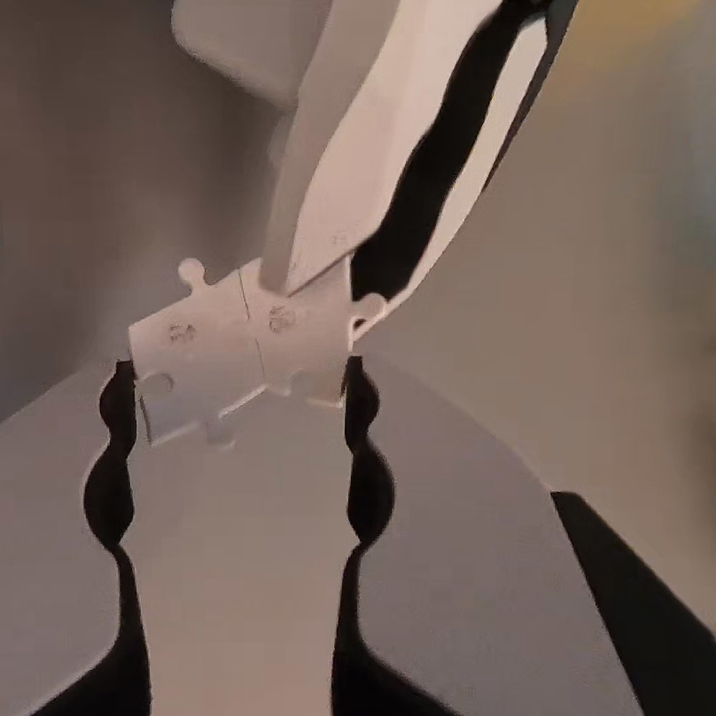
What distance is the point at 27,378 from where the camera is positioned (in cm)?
16.6

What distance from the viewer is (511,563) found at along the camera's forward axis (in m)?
0.085

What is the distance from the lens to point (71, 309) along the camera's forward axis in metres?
0.177

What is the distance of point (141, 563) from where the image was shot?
17.5 cm

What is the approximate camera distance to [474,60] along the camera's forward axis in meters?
0.174

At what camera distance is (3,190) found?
0.564 ft

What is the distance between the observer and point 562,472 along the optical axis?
0.294 metres
